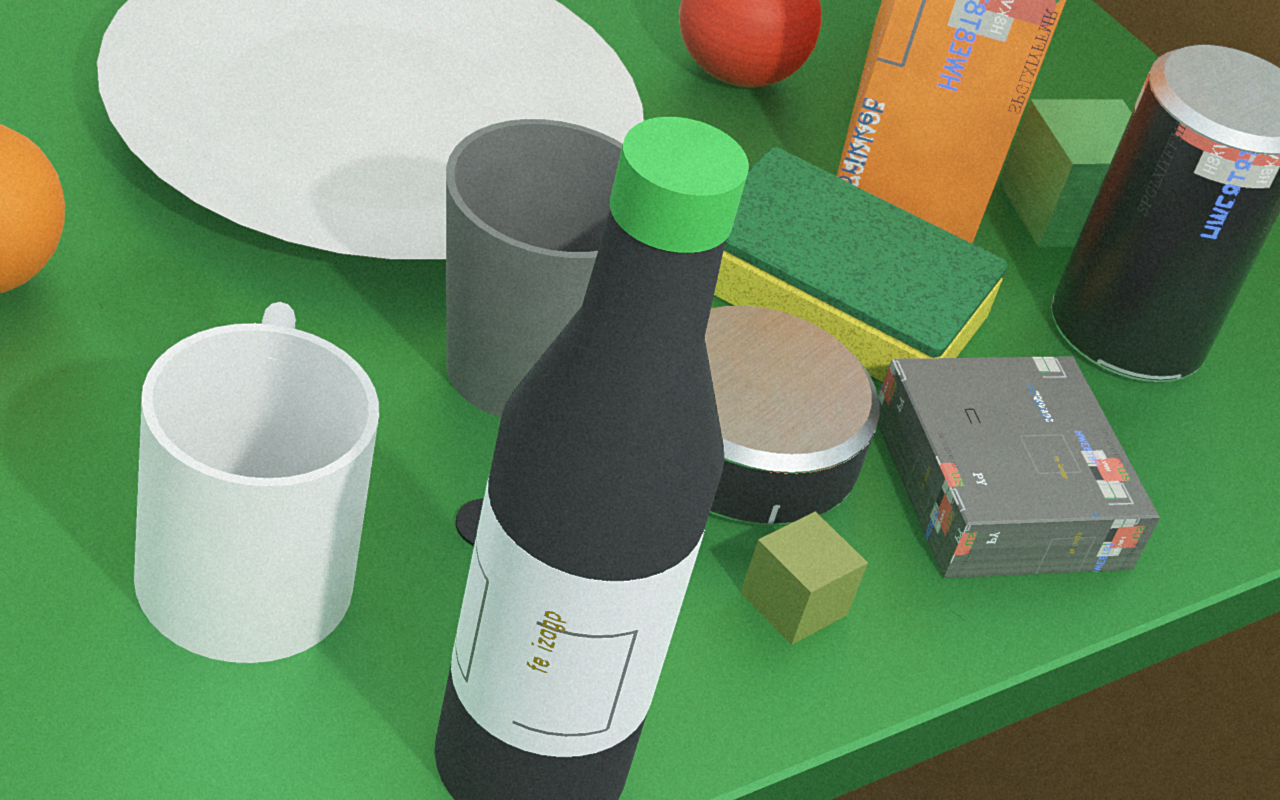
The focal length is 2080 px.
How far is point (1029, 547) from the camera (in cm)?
72.8
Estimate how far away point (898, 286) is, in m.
0.80
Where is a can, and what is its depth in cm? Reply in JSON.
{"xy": [786, 415], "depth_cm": 72.4}
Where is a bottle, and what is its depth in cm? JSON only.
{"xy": [598, 494], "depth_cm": 52.3}
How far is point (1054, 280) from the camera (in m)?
0.87
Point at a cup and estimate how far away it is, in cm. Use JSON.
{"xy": [505, 275], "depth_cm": 69.3}
